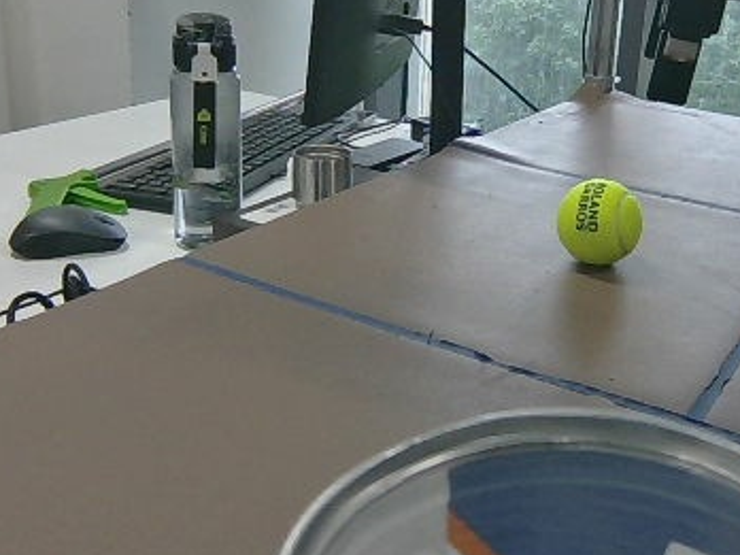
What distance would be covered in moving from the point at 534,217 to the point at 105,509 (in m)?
0.512

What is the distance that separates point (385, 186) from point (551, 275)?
25.4cm

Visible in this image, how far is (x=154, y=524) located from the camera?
1.561ft

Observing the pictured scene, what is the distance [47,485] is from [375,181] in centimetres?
53.7

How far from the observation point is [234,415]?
0.566 meters

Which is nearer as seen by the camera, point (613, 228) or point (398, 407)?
point (398, 407)

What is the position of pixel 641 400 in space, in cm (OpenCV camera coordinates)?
(16.2, 7.4, 58.4)

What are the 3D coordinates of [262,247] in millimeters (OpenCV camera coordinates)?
(-85, -24, 805)

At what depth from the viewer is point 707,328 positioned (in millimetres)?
681

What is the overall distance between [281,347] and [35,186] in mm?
681

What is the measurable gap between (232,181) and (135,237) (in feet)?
0.423

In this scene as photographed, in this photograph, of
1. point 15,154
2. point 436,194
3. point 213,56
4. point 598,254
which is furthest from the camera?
point 15,154

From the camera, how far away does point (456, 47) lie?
1.277m

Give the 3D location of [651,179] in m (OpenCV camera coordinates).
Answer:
(0.297, -0.102, 1.017)

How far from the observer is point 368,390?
59.2 cm

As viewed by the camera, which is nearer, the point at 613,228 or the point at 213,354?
the point at 213,354

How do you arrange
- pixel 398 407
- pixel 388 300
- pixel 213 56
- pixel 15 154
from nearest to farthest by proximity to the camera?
pixel 398 407 → pixel 388 300 → pixel 213 56 → pixel 15 154

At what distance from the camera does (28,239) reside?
105.3 centimetres

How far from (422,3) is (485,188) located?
1.565 ft

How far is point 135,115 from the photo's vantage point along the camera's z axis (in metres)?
1.612

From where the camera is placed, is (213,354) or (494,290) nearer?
(213,354)

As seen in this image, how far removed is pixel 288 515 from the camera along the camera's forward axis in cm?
48.2

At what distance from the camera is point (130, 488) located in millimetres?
502
